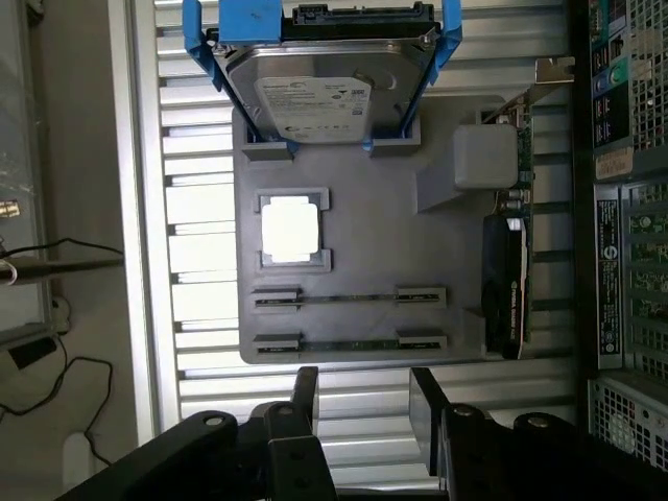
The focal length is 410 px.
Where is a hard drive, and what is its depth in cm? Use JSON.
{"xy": [318, 94], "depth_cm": 22.3}
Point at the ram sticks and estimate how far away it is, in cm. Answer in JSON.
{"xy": [351, 297], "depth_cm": 32.5}
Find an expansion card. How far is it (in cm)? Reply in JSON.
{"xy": [506, 304], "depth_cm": 25.7}
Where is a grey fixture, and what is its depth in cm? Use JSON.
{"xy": [419, 262], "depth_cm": 32.3}
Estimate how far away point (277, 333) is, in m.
0.327
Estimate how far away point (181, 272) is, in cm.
33.5
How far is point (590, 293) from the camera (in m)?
0.315
